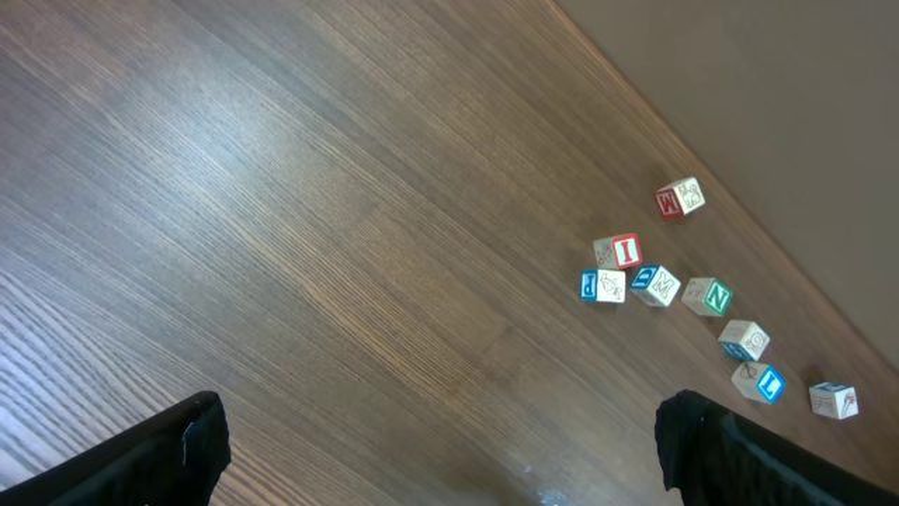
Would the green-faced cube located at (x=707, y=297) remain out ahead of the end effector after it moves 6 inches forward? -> yes
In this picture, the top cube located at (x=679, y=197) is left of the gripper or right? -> right
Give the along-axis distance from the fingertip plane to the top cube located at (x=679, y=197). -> 14.5 inches
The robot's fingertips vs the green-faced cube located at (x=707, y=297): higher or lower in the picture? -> lower
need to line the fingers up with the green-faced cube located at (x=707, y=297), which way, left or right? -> right
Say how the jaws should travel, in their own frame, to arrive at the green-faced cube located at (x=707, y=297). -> 10.2 inches to the right, then 6.7 inches down, then 12.8 inches forward
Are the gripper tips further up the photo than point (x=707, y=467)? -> yes
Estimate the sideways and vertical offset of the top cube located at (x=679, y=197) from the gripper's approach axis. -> 9.0 inches to the right, then 3.1 inches down
